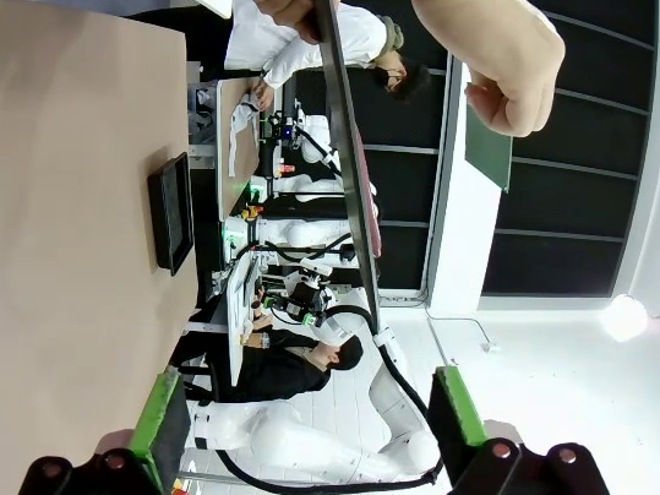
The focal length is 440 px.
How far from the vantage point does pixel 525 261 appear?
535.8cm

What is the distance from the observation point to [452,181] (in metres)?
4.67

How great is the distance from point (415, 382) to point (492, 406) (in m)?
0.81

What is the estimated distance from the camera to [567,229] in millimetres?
5180

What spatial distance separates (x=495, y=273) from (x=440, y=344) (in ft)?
4.37

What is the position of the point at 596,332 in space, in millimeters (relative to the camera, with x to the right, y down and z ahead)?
(3454, 1076, 4946)

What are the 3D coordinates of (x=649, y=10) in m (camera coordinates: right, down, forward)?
(4.047, -2.979, 3.944)

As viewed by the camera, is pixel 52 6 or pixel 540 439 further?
pixel 540 439

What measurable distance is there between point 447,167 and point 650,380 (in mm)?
3481

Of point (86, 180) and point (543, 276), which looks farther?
point (543, 276)

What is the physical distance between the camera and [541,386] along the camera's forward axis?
413.2cm

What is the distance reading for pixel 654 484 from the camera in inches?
109.59

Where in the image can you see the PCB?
(486, 151)

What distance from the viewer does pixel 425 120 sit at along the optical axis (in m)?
4.67

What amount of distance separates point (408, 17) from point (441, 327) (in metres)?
3.52

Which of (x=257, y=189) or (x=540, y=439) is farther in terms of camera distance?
(x=540, y=439)

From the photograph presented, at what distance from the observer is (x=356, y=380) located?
4373mm

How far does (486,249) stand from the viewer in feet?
16.49
